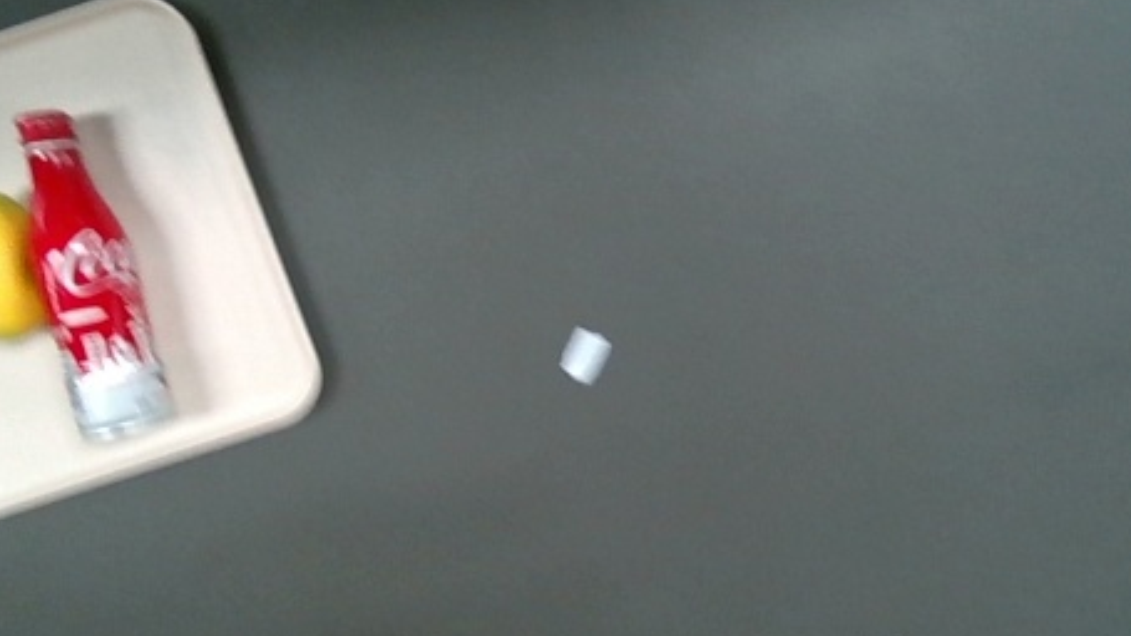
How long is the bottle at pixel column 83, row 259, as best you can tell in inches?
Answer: Maybe 7.5 in.
